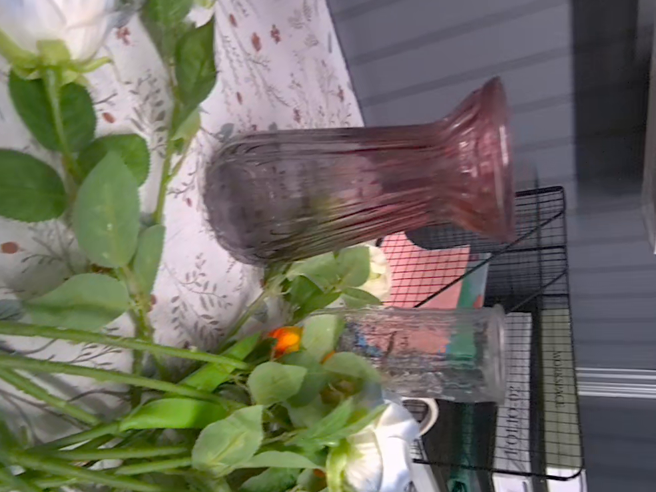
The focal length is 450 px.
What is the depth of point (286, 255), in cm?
35.6
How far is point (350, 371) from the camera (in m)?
0.38
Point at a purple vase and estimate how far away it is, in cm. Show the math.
Position in the image: (309, 190)
Opposite edges: (205, 187), (509, 159)
Span in pixels = √((509 − 205)² + (187 − 159)²) = 305 px
Actual span ≈ 21.3 cm
Distance = focal length × actual span / span in pixels = 450 × 21.3 / 305 = 31.4 cm
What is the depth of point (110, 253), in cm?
23.7
